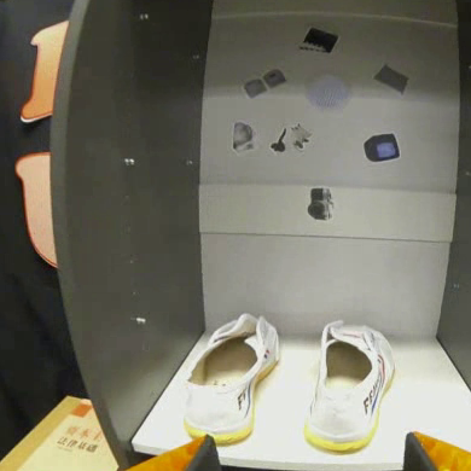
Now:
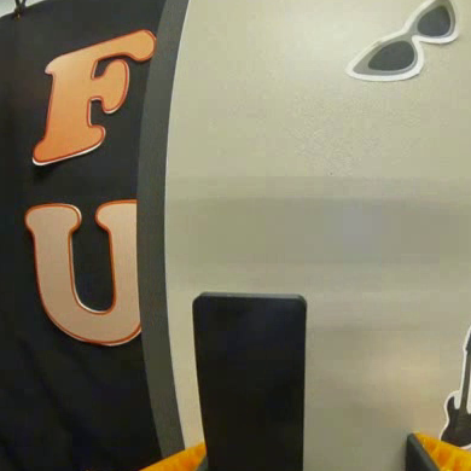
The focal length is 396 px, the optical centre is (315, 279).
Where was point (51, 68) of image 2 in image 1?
[36, 40]
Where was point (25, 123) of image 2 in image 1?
[14, 88]
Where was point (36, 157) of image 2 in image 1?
[24, 115]
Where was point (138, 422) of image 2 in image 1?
hidden
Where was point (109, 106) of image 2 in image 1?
hidden
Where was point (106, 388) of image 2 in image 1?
hidden
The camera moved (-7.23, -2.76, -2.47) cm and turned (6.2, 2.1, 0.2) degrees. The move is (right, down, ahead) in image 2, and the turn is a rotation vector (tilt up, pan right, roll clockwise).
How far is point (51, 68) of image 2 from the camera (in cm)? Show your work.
Same point in image 1: (36, 40)
Lens distortion: too large to triangulate
Depth: about 61.5 cm
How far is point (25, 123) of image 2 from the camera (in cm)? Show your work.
Same point in image 1: (14, 88)
Lens distortion: too large to triangulate
Depth: about 63.0 cm
